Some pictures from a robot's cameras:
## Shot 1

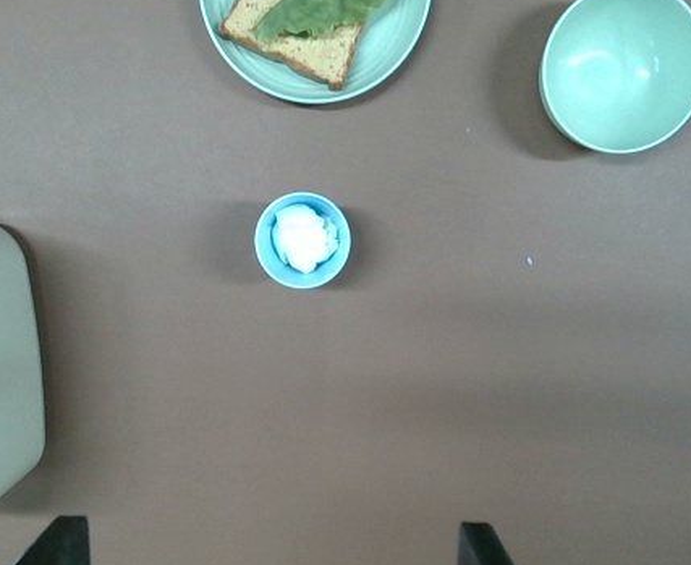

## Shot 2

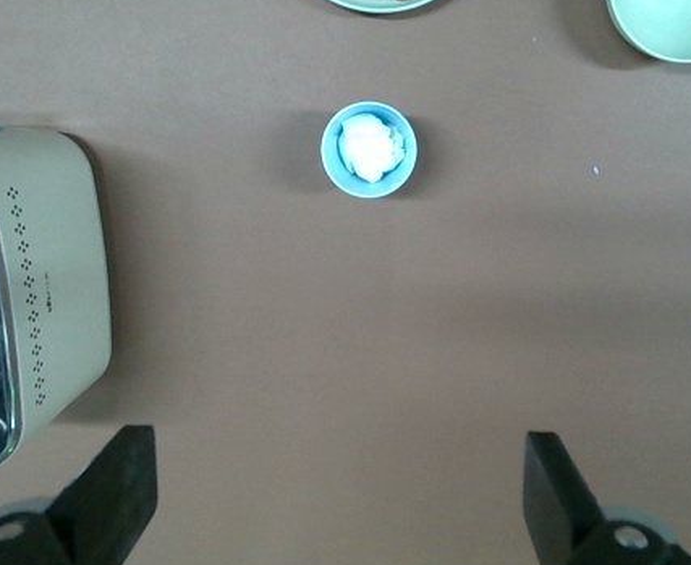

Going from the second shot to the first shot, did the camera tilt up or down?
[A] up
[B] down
[A] up
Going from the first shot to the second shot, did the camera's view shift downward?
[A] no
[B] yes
[B] yes
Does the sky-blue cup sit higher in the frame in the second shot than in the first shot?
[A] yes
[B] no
[A] yes
